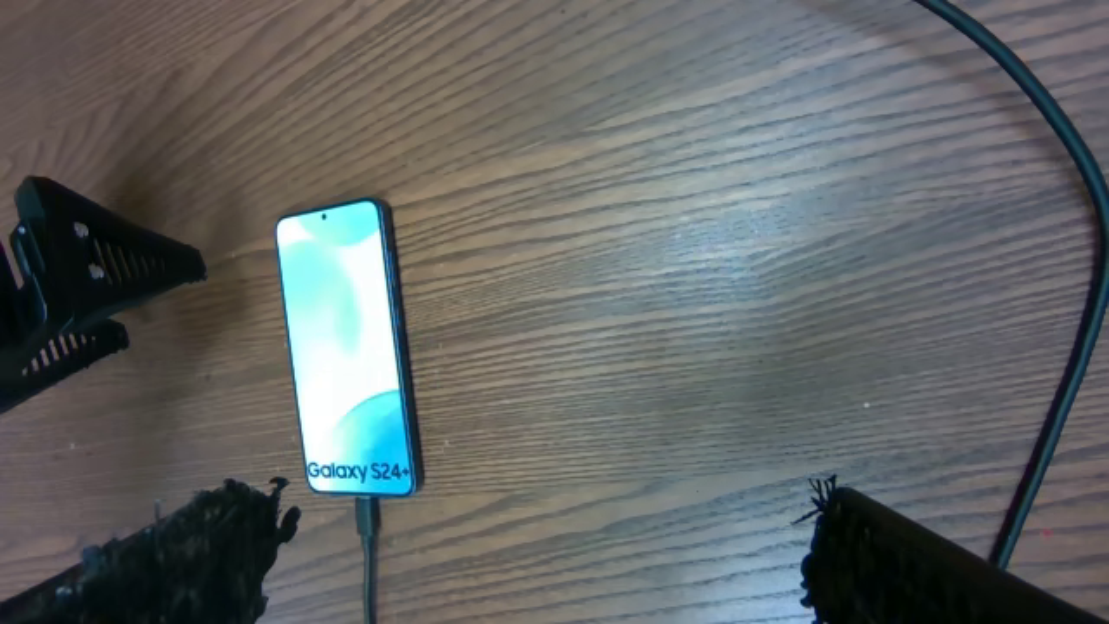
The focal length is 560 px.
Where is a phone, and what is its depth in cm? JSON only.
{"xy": [337, 248], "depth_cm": 29.8}
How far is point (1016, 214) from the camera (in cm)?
20.2
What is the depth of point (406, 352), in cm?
29.4
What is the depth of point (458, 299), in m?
0.285
